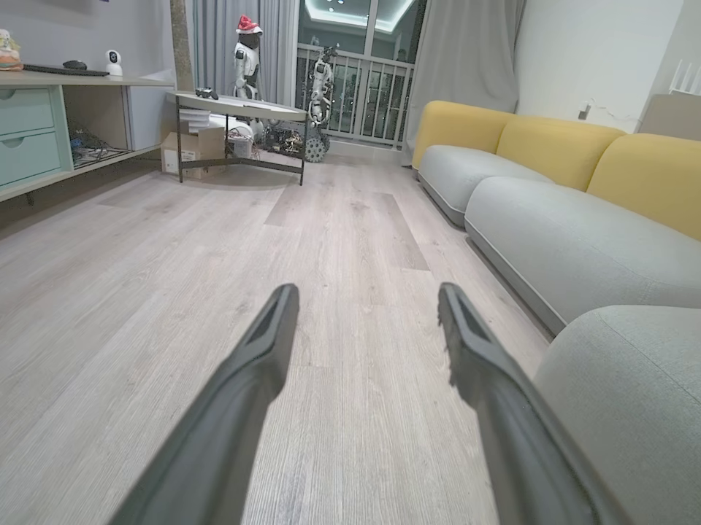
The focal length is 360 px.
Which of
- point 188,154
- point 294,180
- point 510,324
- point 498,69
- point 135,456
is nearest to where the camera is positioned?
point 135,456

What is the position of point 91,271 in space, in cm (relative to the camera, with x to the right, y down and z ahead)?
(-78.8, 2.7, 112.7)

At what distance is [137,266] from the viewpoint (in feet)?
3.902

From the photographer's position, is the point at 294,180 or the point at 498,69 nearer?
the point at 294,180

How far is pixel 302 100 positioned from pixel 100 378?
3287mm

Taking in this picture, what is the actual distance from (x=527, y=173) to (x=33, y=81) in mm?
2149

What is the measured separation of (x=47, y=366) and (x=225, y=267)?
1.820 ft

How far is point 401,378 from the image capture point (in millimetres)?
865

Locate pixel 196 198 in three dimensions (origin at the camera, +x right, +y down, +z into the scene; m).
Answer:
(-0.778, -0.325, 1.848)

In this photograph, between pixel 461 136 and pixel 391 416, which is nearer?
pixel 391 416

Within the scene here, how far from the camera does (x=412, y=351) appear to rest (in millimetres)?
962

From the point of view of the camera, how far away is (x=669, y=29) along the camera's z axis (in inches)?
62.94

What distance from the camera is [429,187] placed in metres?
2.484

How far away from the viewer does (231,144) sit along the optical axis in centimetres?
261.3

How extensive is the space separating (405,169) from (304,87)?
129.4 centimetres

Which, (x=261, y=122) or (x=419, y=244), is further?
(x=261, y=122)

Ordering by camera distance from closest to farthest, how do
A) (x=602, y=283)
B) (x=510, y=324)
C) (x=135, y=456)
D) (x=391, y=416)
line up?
1. (x=135, y=456)
2. (x=391, y=416)
3. (x=602, y=283)
4. (x=510, y=324)

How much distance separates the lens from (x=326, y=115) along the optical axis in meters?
3.130

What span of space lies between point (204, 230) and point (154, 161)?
119.5 cm

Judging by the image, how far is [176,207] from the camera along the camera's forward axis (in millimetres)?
1700

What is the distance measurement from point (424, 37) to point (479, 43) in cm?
51.4

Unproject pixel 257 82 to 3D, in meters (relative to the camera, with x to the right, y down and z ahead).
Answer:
(-0.803, -1.560, 3.073)

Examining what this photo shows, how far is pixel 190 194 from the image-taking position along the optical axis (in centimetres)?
190.1
